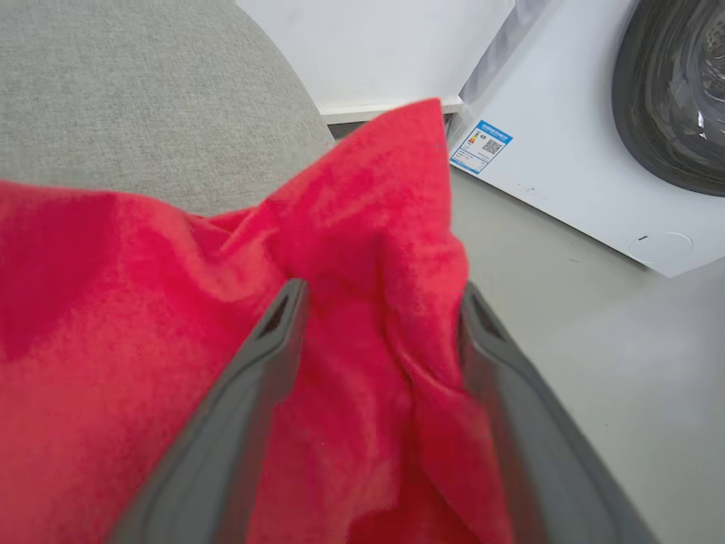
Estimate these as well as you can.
[INFO] the point at [219, 42] depth estimate: 0.23 m
[INFO] the point at [39, 44] distance from lens: 0.18 m
[INFO] which farther the point at [306, 142] vs the point at [223, 132]: the point at [306, 142]
[INFO] the point at [493, 135] range from camera: 0.68 m
[INFO] line length the point at [219, 42] to the point at [160, 62]: 0.05 m
[INFO] range to the point at [160, 62]: 0.20 m
[INFO] camera depth of the point at [30, 29]: 0.18 m
[INFO] estimated 3D distance, the point at [30, 29] to the point at [223, 132]: 0.11 m
